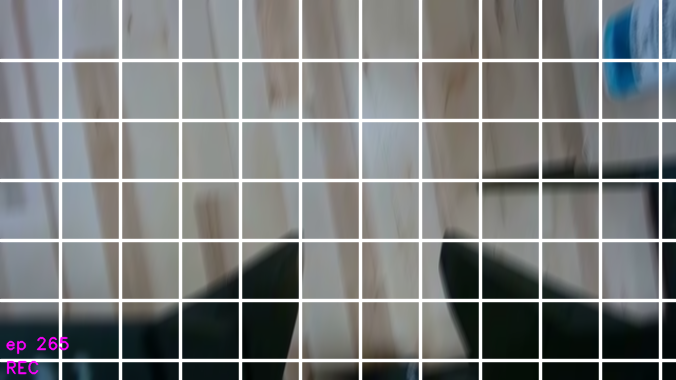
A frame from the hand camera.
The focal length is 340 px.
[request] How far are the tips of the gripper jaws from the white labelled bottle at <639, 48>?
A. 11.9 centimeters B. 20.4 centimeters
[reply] B.
